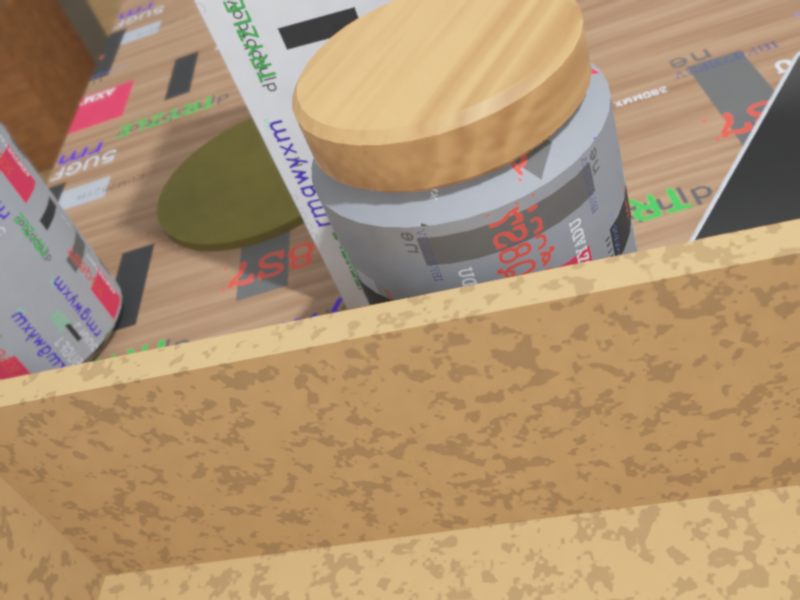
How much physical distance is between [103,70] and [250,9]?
35.2cm

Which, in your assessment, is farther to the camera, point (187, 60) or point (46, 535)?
point (187, 60)

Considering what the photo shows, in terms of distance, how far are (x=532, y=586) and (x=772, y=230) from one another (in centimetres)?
9.7

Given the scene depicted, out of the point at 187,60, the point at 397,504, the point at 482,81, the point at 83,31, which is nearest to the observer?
the point at 482,81

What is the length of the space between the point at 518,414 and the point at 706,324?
44mm

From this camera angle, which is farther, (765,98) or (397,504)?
(765,98)

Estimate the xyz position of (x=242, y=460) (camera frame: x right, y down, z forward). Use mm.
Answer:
(-37, 37, 200)

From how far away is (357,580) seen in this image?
0.215 m

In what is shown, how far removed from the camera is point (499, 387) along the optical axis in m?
0.178

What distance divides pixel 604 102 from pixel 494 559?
10.9 cm

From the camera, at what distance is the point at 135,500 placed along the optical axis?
214 mm

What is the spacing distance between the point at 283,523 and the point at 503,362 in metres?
0.081

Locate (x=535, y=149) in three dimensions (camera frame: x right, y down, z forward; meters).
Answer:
(0.026, -0.029, 0.167)

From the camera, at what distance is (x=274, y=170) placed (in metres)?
0.372

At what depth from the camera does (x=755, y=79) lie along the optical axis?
1.041 ft

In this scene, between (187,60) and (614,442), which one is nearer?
(614,442)

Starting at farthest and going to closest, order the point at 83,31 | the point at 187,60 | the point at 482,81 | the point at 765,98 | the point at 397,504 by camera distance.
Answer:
the point at 83,31, the point at 187,60, the point at 765,98, the point at 397,504, the point at 482,81

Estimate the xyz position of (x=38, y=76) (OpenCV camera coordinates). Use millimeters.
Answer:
(-1043, -645, 2480)

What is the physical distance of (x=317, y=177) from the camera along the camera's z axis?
0.626 feet

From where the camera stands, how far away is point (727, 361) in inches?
6.69

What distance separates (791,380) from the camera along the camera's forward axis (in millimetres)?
173

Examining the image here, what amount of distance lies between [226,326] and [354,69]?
0.151m

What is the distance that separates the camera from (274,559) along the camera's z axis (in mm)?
227
